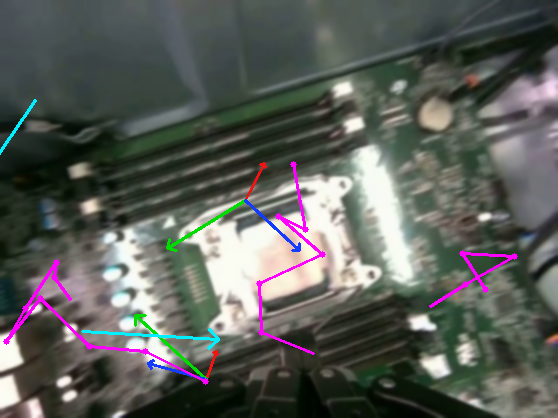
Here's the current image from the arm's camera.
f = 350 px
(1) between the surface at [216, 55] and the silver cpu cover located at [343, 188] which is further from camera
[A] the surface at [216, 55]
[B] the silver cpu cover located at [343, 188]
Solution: B
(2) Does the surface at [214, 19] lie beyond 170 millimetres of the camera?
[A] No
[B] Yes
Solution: A
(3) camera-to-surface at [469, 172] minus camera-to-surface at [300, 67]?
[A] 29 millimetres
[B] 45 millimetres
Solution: A
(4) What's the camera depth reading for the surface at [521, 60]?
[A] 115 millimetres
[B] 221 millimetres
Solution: B
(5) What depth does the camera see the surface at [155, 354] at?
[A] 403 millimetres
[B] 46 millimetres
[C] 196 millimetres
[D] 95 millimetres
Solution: C
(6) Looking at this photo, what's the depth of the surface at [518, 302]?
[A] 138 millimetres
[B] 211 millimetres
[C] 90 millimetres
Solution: B
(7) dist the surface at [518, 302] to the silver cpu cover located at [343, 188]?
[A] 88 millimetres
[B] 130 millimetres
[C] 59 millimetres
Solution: B
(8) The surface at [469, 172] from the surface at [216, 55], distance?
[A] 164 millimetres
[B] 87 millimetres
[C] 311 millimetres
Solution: A
